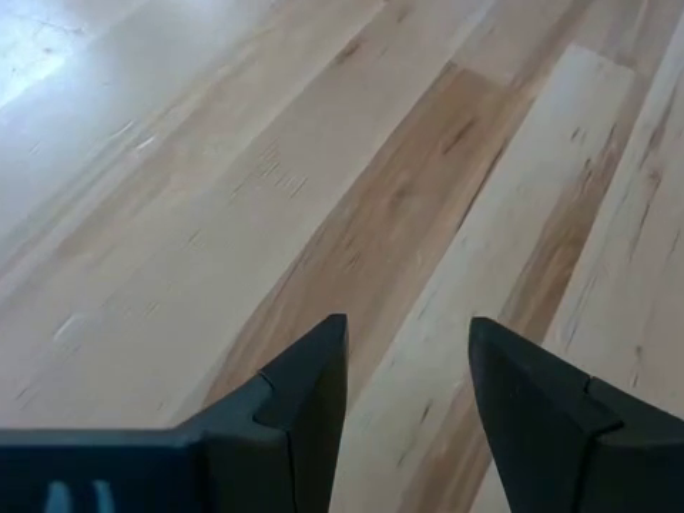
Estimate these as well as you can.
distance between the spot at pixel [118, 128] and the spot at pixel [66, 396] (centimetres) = 10.4
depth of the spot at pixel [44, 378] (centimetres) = 14.5
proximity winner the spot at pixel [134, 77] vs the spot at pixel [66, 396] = spot at pixel [66, 396]
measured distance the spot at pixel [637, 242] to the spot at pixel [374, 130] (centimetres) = 11.4
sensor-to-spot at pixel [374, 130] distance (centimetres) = 19.3
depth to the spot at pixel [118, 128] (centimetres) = 19.0
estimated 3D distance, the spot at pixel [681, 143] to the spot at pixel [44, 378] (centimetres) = 26.3
